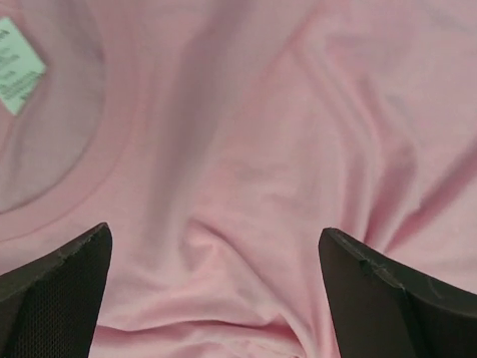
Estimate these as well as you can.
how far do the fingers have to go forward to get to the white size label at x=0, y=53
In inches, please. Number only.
4.3
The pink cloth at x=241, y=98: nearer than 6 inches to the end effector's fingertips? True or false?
true
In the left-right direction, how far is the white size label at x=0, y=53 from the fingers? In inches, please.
left 4.6
